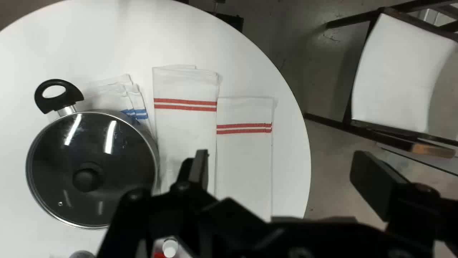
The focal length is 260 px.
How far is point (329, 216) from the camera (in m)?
1.767
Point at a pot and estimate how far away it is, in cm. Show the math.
Position in the image: (73, 91)
Edge pixels: (52, 215), (111, 110)
Size in pixels = √((111 − 52)² + (215 − 110)²) = 120 px
Physical size ≈ 25.0 cm
Depth = focal length × physical size ÷ size in pixels = 260 × 25.0 ÷ 120 = 54.2 cm
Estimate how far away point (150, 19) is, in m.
0.588
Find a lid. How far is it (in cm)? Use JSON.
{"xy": [118, 161], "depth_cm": 52.3}
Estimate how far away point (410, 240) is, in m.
0.082
